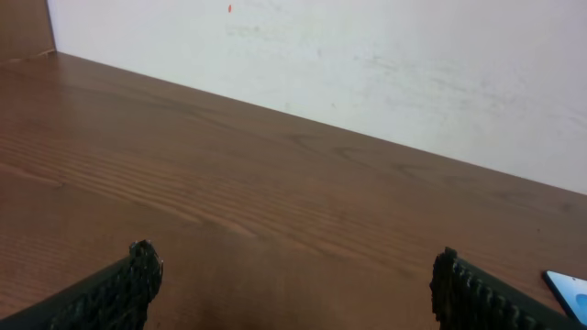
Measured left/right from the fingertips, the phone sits 33.0 cm to the right.
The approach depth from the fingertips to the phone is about 18.7 cm.
